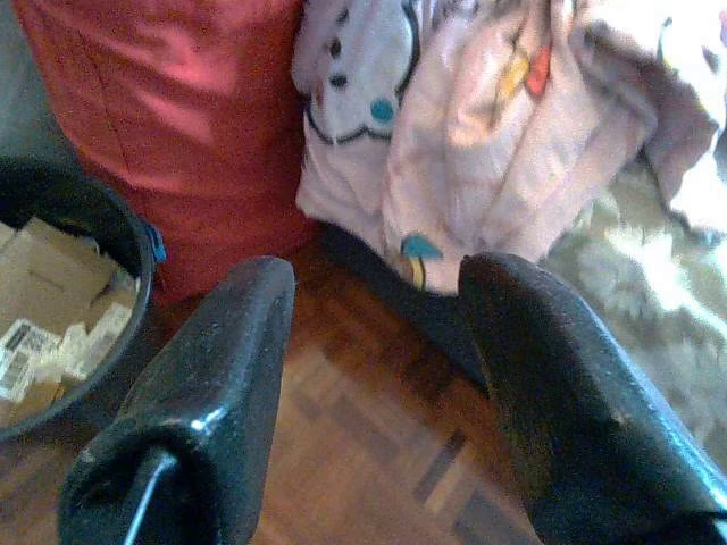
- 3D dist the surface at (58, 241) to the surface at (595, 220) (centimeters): 60.0
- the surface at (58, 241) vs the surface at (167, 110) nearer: surface at (167, 110)
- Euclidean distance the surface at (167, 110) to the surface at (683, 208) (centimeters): 51.5
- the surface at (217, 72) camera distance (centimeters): 46.7
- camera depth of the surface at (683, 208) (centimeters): 43.0
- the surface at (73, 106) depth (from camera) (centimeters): 44.2
